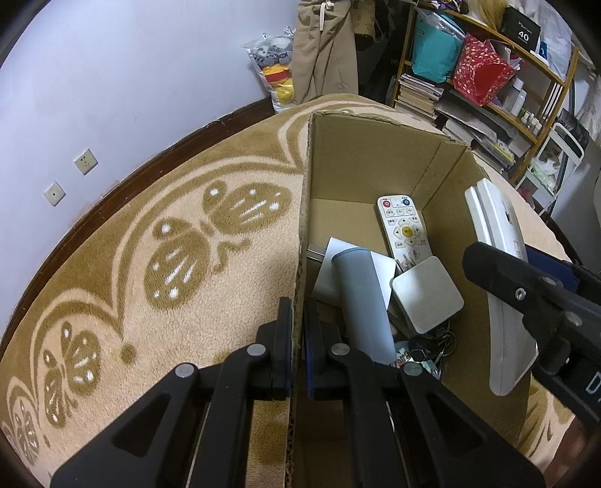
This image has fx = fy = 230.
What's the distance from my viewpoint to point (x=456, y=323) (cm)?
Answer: 15.7 centimeters
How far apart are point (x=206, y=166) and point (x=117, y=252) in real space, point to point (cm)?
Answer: 17.4 centimeters
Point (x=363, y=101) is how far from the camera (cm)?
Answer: 42.3 centimeters
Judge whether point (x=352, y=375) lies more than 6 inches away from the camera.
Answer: no
